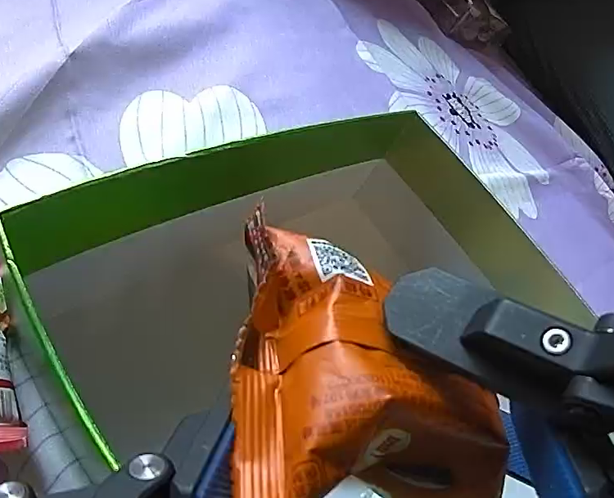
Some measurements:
Identify the one closer to the camera: the spot at column 288, row 244 or the spot at column 163, row 473.

the spot at column 163, row 473

Identify the one closer to the camera: the spot at column 257, row 54 or the spot at column 448, row 136.

the spot at column 257, row 54

Identify the one closer to the camera: the spot at column 390, row 224 or the spot at column 549, row 202.

the spot at column 390, row 224

Give me the depth of the spot at column 258, row 83. (in cm)

~31.4 centimetres

How far apart are the spot at column 288, row 244 and the spot at column 390, row 224 in real space, point to point in cm?

~17.9 centimetres

